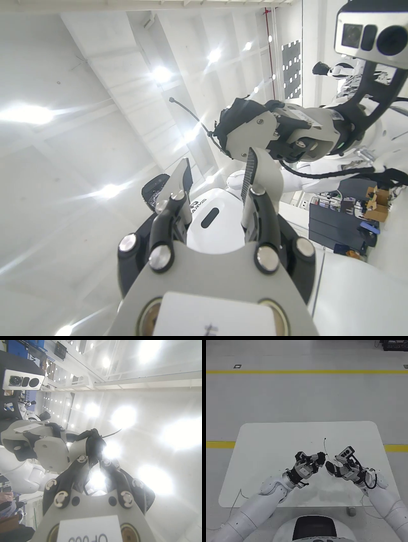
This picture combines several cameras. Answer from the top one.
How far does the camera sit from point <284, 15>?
430 centimetres

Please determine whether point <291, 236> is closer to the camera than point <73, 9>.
yep

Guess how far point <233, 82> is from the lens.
400 centimetres

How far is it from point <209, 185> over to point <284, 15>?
556 centimetres

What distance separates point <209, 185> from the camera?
394 centimetres

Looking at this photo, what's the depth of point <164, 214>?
8 centimetres

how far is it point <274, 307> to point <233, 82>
452 centimetres

